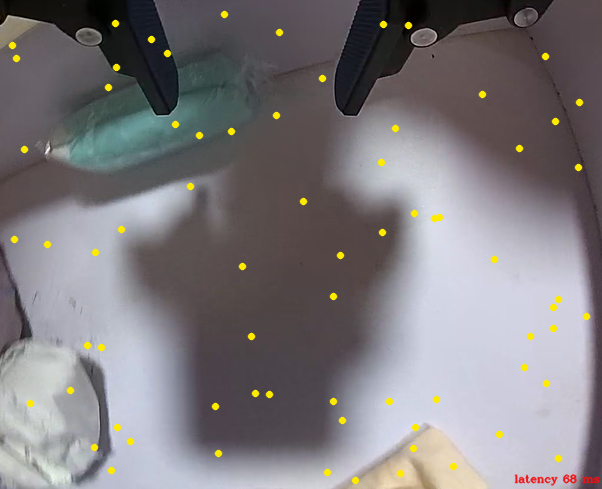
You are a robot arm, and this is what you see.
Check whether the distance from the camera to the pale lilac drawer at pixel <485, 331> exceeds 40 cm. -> No
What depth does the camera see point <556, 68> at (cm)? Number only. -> 15.8
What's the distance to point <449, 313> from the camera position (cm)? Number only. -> 17.0
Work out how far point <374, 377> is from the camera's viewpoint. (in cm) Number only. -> 17.3
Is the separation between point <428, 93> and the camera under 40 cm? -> Yes
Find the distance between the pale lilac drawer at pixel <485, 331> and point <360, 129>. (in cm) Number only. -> 12.4
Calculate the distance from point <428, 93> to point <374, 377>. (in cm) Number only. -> 15.0
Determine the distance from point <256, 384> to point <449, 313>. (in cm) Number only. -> 10.4
